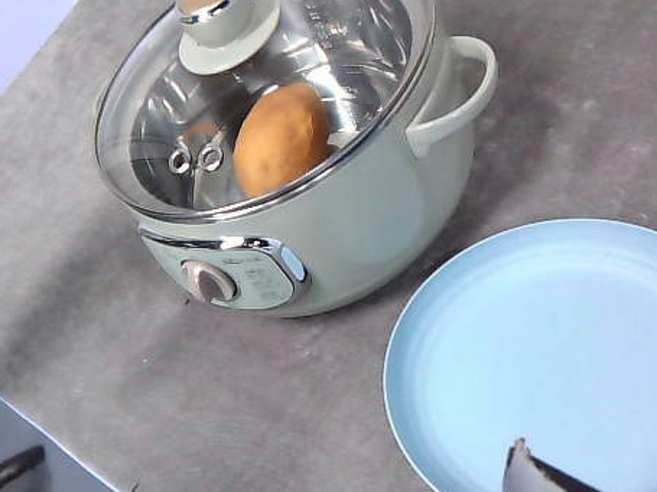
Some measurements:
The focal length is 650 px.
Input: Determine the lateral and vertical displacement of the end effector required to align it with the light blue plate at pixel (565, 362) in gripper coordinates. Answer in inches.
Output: The alignment correction needed for the light blue plate at pixel (565, 362) in the gripper's frame is 6.7in to the right and 3.2in down.
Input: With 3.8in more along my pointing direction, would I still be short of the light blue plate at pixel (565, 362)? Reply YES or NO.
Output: YES
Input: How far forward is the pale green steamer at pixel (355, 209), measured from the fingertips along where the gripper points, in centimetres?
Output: Close to 26.9cm.
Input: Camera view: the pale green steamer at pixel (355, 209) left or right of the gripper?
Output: It's right for the pale green steamer at pixel (355, 209).
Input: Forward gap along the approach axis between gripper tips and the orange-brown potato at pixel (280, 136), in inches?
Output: That'd be 13.4in.
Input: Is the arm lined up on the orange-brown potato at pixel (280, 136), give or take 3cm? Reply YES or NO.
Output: NO
